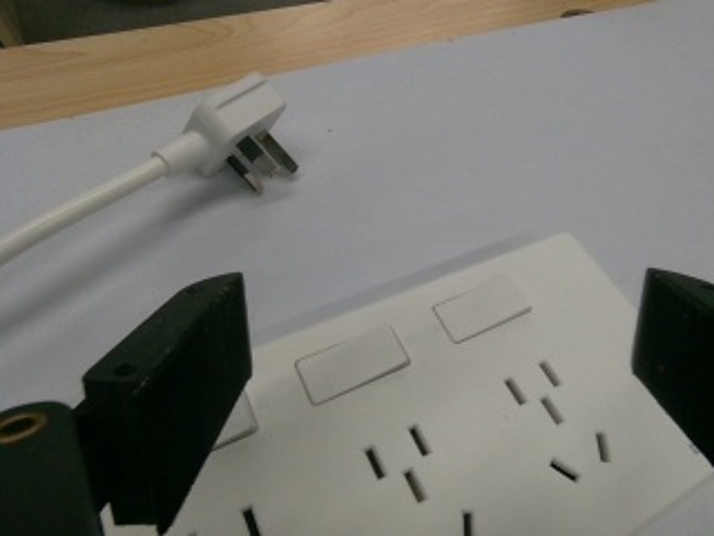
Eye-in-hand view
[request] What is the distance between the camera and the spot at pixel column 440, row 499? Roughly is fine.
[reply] about 12 cm
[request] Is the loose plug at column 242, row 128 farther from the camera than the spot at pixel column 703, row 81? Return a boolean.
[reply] false
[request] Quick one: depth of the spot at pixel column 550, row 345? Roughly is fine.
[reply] about 14 cm
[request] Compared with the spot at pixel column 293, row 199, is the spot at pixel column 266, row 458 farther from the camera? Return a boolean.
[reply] false
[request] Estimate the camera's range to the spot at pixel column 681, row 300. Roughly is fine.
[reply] about 8 cm
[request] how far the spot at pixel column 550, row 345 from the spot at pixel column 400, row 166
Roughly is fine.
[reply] about 11 cm
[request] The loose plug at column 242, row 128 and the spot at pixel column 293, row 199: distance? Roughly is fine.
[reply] about 4 cm
